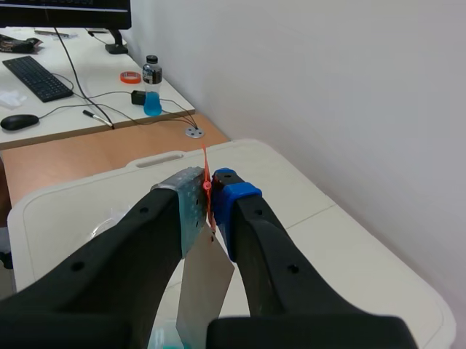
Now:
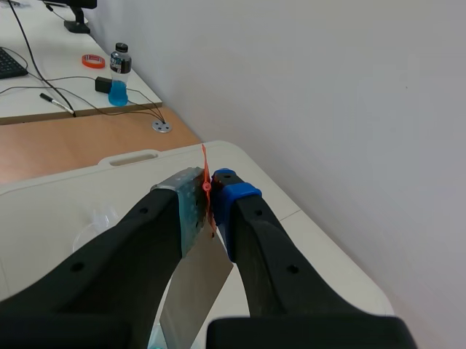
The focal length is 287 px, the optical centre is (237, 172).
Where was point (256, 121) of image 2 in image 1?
[286, 117]
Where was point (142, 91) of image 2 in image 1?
[175, 101]
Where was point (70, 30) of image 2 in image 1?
[110, 52]
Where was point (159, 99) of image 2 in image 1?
[192, 107]
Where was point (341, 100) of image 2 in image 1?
[373, 82]
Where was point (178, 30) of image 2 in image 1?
[204, 36]
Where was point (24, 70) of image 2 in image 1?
[70, 91]
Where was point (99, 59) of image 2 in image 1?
[135, 75]
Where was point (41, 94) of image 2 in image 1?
[83, 111]
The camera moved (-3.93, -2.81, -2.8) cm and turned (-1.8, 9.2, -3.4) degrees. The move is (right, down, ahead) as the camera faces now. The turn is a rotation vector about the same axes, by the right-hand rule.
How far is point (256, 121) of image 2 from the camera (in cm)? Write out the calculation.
Match in image 1: (286, 117)
Lens distortion: small
Without the rotation = (286, 117) rotated by (1.8, -9.2, 3.4) degrees = (243, 110)
Shift in x = 243 - 256 = -13 px
Pixels from centre = 243 - 237 = 6 px
Depth = (focal length * move right - pixels from centre * move ahead) / shift = (287 * (-3.93) - 6 * (-2.8)) / (-13) = (-1127.91 - (-16.8)) / (-13) = -1111.11 / (-13) = 85.5 cm
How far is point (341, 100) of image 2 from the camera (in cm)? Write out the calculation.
Match in image 1: (373, 82)
Lens distortion: small
Without the rotation = (373, 82) rotated by (1.8, -9.2, 3.4) degrees = (326, 84)
Shift in y = 84 - 100 = -16 px
Pixels from centre = 84 - 172 = -88 px
Depth = (focal length * move down - pixels from centre * move ahead) / shift = (287 * (-2.81) - (-88) * (-2.8)) / (-16) = (-806.47 - 246.4) / (-16) = -1052.87 / (-16) = 65.8 cm
